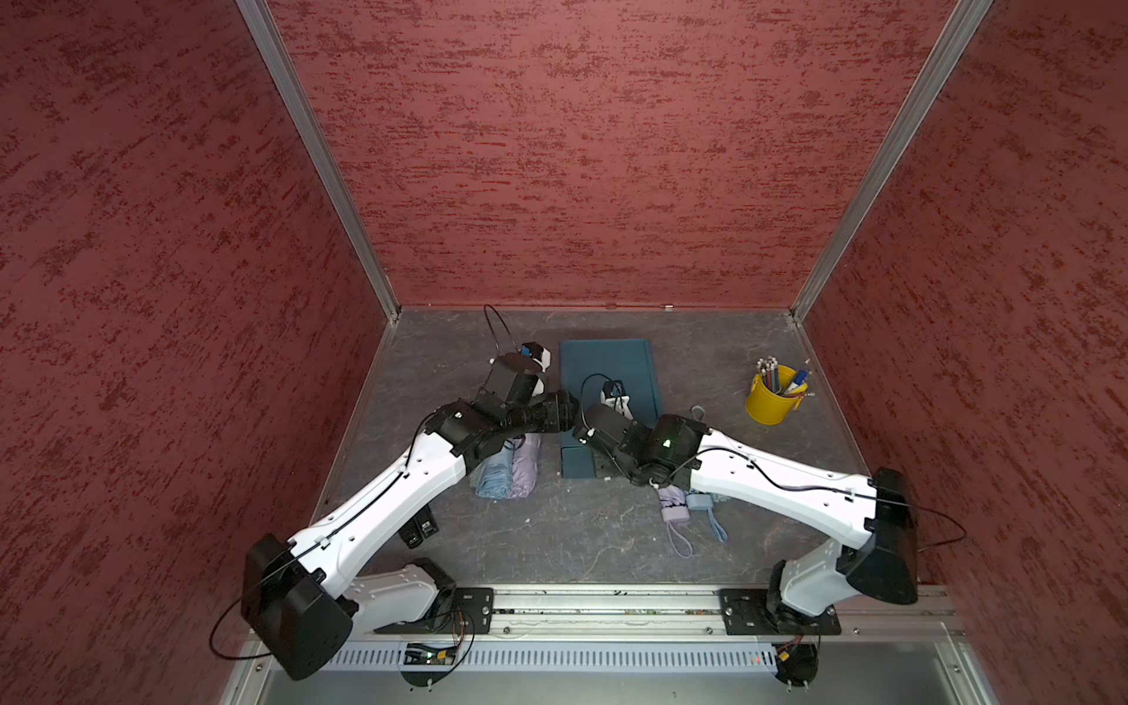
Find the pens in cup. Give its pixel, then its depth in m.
(768, 366), 0.894 m
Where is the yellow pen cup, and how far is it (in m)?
(764, 405), 0.949 m
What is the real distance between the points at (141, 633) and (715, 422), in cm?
101.4
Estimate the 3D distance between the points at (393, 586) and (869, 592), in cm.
57.5
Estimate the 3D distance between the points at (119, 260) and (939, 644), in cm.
136.0
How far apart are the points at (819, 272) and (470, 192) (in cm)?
92.4
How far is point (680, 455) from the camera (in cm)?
49.6
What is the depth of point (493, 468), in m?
0.842
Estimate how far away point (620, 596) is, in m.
0.783
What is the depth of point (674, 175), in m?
0.947
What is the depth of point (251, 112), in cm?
73.1
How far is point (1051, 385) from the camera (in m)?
0.606
